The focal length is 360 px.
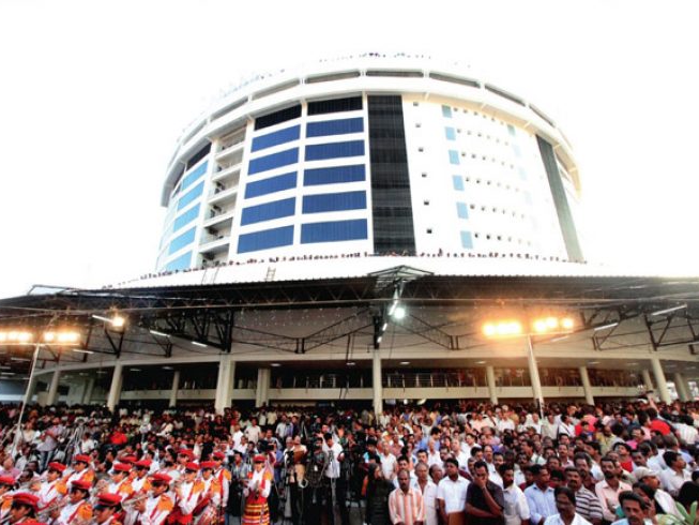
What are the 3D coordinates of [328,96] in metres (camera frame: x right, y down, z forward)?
(-2.29, -17.73, 38.87)

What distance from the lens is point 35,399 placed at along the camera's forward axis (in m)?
47.3

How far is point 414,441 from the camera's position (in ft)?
30.2

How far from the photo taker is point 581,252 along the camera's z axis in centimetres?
3954

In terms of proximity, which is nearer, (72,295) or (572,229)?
(72,295)

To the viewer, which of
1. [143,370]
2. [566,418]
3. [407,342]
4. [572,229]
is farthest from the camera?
[572,229]

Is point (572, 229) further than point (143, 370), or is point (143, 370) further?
point (572, 229)

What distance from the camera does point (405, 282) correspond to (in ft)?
46.3

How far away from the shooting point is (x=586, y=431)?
9.14 meters

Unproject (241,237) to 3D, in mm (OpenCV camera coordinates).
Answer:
(-9972, -2331, 33453)

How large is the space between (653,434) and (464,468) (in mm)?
4183

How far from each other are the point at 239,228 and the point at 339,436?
2680 cm

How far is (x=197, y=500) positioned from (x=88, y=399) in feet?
113

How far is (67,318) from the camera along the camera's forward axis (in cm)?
1915

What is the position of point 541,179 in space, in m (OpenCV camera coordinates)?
(20.66, -8.96, 39.15)

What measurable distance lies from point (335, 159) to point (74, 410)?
88.7ft

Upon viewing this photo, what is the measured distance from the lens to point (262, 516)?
20.9 ft

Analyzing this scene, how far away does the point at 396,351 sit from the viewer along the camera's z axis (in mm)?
18896

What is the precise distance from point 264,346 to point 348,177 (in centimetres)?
1967

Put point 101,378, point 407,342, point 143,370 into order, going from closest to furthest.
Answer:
point 407,342
point 143,370
point 101,378

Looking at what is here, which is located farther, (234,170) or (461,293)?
(234,170)

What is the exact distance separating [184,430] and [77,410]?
29.6 feet

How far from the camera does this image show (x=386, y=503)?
619 cm
